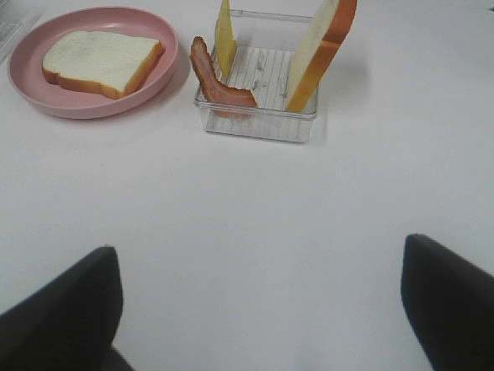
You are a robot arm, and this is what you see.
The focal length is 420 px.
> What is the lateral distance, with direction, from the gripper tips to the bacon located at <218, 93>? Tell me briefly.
Looks like 3.3 cm left.
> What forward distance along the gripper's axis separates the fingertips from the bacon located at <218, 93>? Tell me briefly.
36.2 cm forward.
